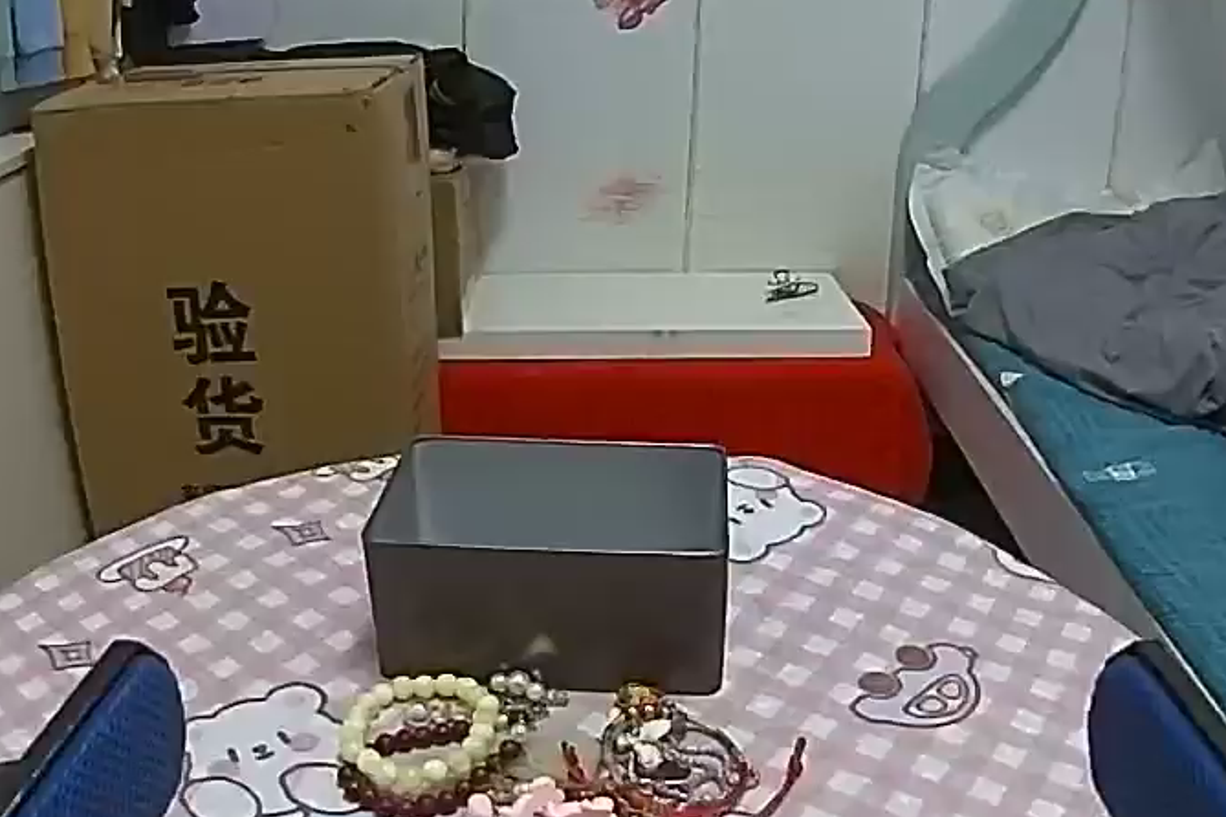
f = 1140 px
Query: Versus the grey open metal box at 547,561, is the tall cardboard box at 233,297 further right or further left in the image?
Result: left
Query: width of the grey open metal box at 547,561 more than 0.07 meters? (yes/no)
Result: yes
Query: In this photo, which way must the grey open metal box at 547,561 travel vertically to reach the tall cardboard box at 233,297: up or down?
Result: up
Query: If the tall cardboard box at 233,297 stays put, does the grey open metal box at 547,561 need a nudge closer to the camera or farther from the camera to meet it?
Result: farther
